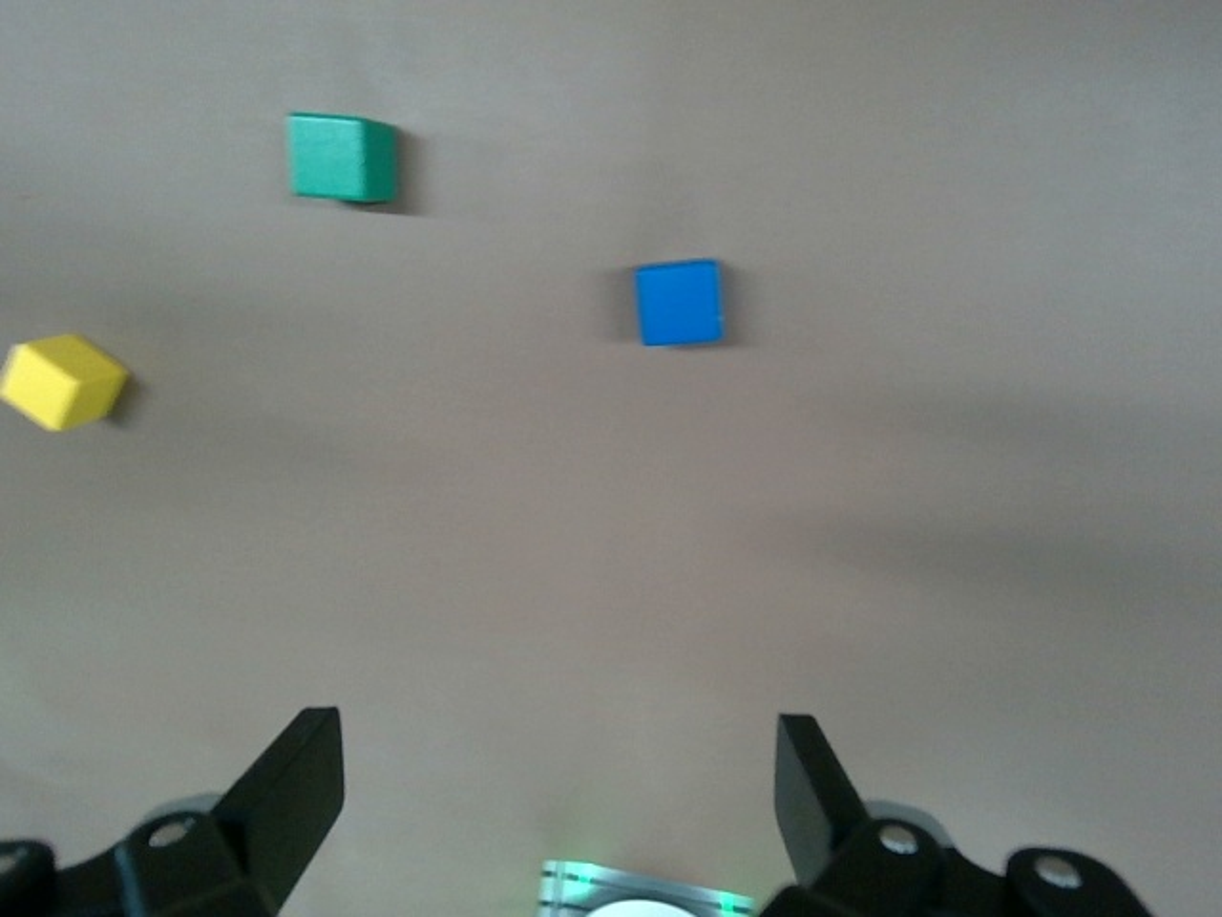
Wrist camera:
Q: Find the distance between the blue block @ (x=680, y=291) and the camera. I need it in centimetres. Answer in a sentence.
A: That's 46.1 cm.
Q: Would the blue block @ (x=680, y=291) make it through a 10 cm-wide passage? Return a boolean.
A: True
